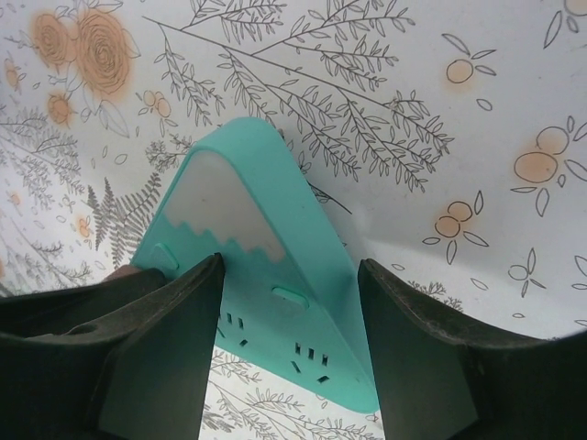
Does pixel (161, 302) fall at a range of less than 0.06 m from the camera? No.
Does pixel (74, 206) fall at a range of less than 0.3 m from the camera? Yes.
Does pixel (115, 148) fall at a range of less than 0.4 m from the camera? Yes.
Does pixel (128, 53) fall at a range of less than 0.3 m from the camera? Yes.
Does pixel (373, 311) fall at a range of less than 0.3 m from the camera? Yes.
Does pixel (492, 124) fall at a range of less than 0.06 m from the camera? No.
